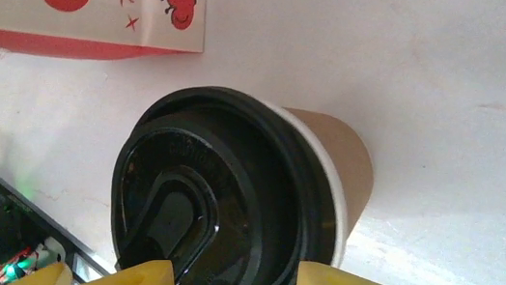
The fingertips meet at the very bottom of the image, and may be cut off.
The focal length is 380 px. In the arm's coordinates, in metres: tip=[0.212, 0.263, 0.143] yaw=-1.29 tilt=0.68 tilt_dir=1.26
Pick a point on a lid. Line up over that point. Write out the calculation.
Lid: pixel (212, 212)
Where the gripper would land: (280, 248)
Offset right in the picture: about -0.021 m
Offset up in the picture: about 0.009 m
Picture right, in the arm's axes = (cos(yaw), sin(yaw)) = (cos(-1.29), sin(-1.29)) = (0.277, -0.961)
Picture up, in the arm's axes = (-sin(yaw), cos(yaw)) = (0.961, 0.277)
Move = offset right * picture right + offset up * picture up = -0.021 * (0.277, -0.961) + 0.009 * (0.961, 0.277) = (0.003, 0.023) m
New position = tip + move = (0.212, 0.263) + (0.003, 0.023) = (0.215, 0.286) m
Distance to move = sqrt(0.003^2 + 0.023^2) = 0.023 m
Lined up already (within 0.02 m)? 0.023 >= 0.02, so no
